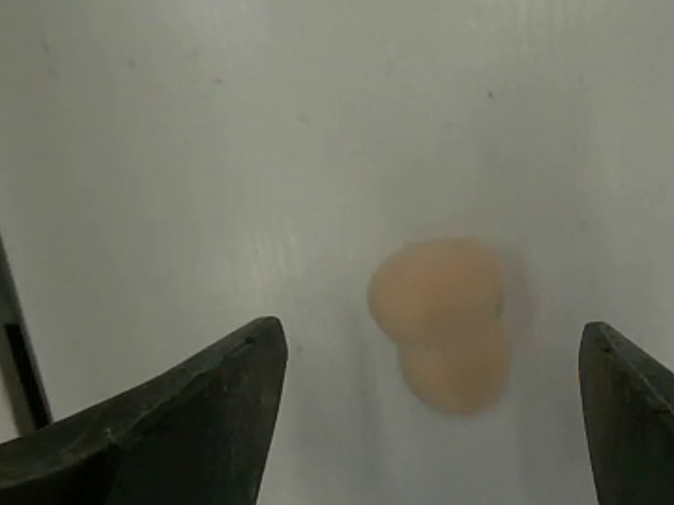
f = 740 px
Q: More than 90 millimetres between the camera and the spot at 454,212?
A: yes
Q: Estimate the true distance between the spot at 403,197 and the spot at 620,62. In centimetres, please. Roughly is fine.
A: 8 centimetres or so.
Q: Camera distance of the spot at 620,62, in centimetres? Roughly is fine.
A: Its depth is about 21 centimetres.
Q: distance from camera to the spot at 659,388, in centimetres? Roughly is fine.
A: Close to 10 centimetres.
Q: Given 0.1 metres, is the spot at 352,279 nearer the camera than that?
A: no
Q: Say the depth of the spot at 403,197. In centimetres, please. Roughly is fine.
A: Maybe 23 centimetres.
